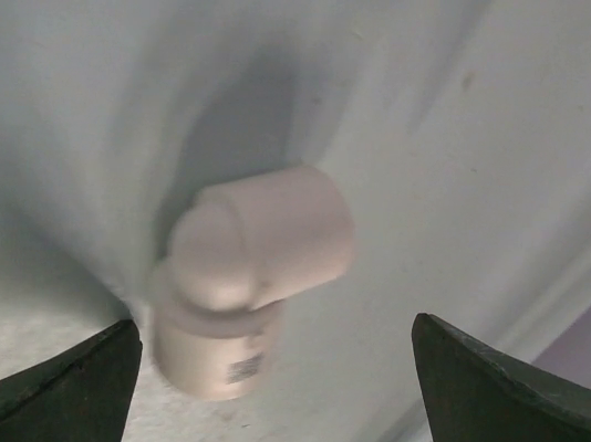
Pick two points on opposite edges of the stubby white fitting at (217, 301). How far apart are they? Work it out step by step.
Actual size ≈ 7.4 cm
Opposite edges: (161, 373), (320, 171)
Apparent size = sqrt((320 - 161)^2 + (373 - 171)^2) = 257 px
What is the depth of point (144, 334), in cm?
15.8
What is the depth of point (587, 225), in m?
0.356
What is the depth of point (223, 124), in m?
0.120
